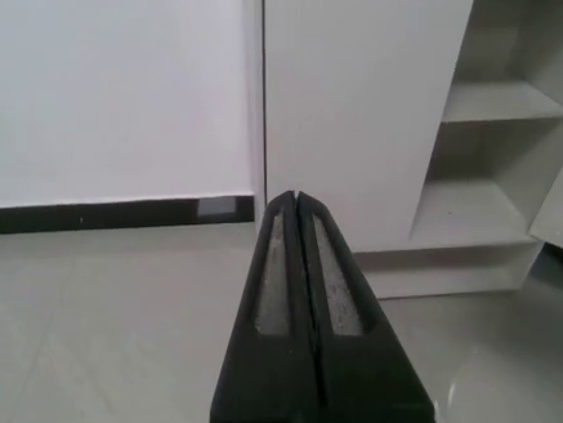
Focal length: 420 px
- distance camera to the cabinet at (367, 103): 24.1 in.
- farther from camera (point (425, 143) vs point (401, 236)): Point (401, 236).
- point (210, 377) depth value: 28.0 in.
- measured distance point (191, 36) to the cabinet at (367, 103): 15.4 in.
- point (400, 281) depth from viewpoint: 35.3 in.
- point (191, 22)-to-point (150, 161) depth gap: 5.9 in.
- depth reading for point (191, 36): 31.3 in.
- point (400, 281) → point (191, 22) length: 26.2 in.
